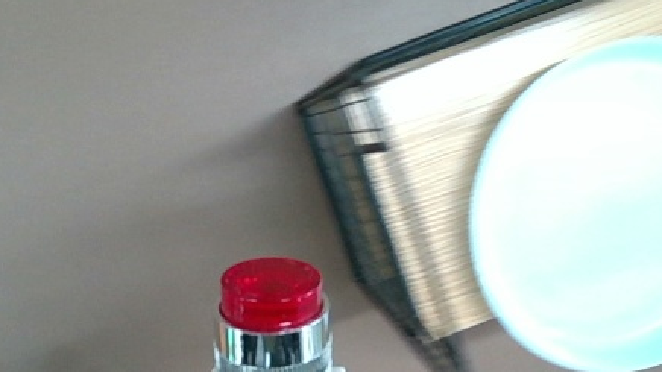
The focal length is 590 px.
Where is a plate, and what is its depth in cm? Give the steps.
Location: (629, 214)
Opposite edges: (628, 40), (628, 371)
Size in the image = 371 - 40 = 331 px
Actual size ≈ 18.7 cm
Depth = focal length * actual size / size in the image = 590 * 18.7 / 331 = 33.3 cm
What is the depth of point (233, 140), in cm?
45.7
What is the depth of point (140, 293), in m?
0.47
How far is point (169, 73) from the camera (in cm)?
44.2
